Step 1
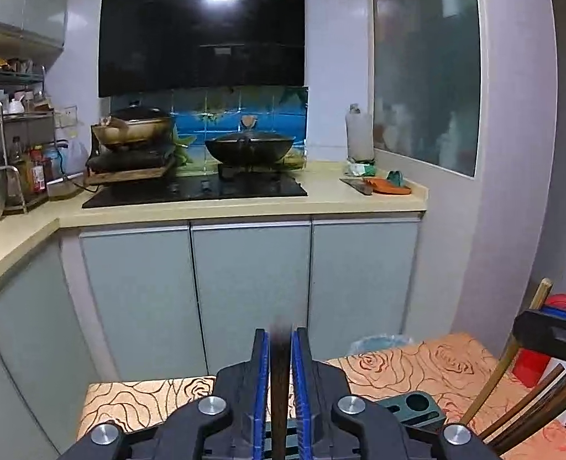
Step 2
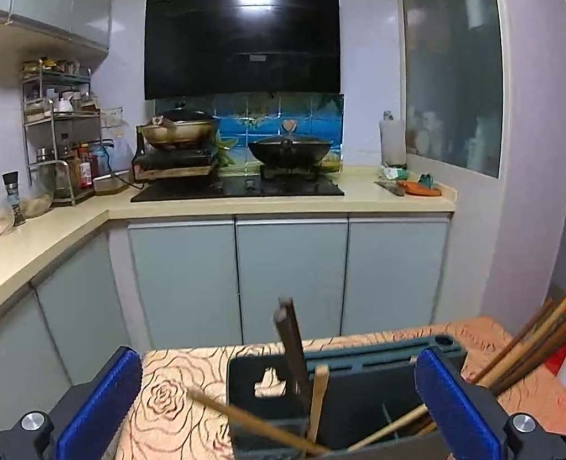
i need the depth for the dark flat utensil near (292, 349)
176 millimeters
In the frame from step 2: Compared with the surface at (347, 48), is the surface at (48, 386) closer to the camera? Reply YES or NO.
YES
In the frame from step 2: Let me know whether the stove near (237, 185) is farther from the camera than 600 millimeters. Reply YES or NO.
YES
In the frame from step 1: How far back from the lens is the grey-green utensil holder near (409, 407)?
224 millimeters
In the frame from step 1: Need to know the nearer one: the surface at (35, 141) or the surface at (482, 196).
the surface at (482, 196)
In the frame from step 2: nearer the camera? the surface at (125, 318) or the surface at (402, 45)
the surface at (125, 318)
